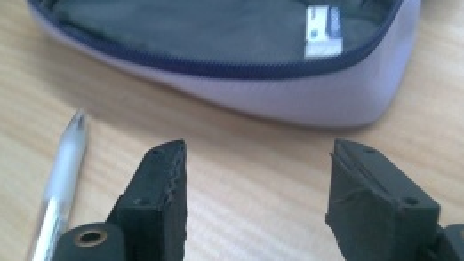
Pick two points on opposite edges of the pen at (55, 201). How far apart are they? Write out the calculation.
Actual span ≈ 1.1 cm
Edge pixels: (43, 198), (71, 206)
Span in pixels = √((71 − 43)² + (206 − 198)²) = 29 px
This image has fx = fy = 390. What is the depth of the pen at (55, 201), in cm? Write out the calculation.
Distance = focal length × actual span / span in pixels = 390 × 1.1 / 29 = 14.8 cm
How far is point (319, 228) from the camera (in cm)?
14.3
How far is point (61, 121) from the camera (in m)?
0.20
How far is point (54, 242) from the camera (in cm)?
14.5
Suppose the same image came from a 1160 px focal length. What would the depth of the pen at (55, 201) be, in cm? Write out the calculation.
Distance = focal length × actual span / span in pixels = 1160 × 1.1 / 29 = 44.0 cm
